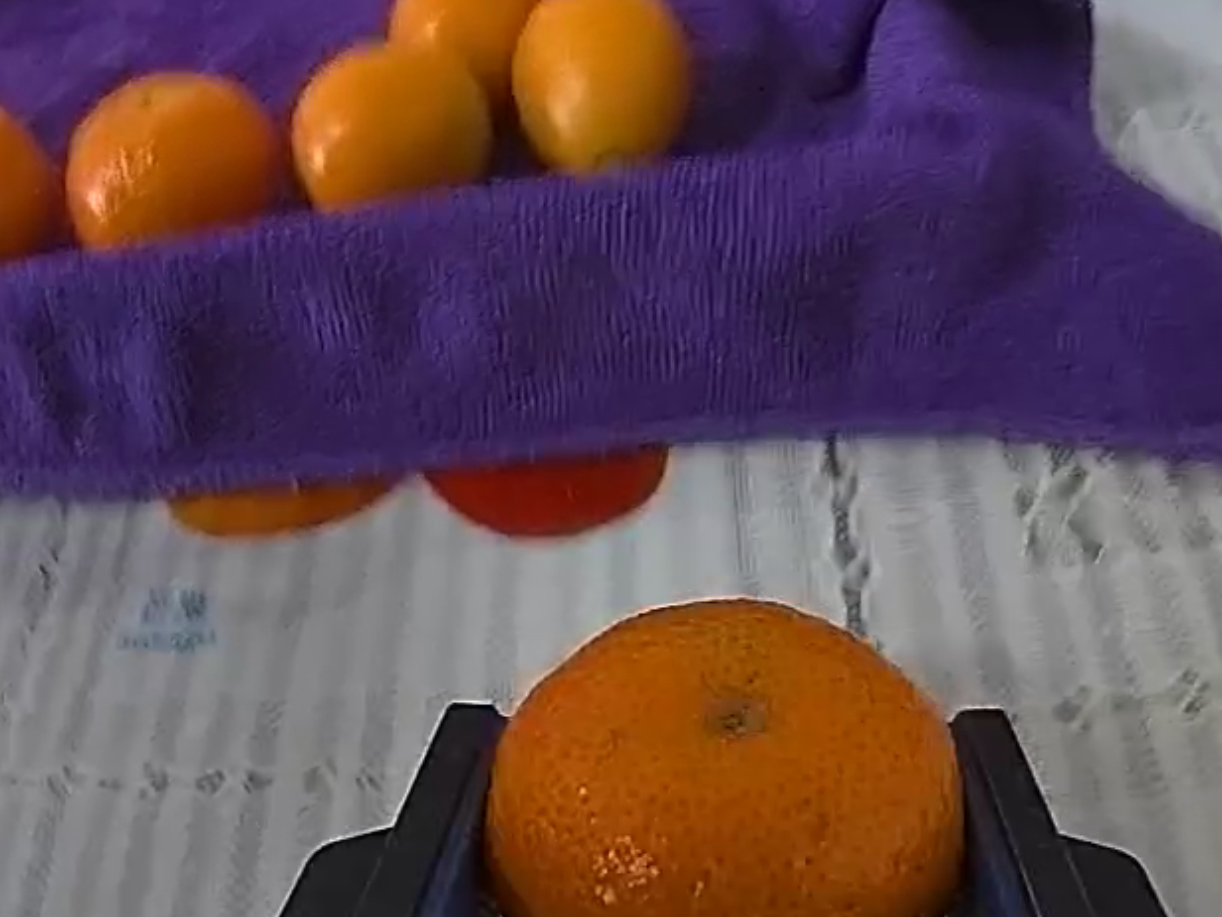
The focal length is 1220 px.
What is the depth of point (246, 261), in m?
0.16
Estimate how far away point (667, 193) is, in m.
0.15
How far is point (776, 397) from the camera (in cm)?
16.9
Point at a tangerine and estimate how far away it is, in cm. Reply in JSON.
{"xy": [723, 828], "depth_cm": 9.1}
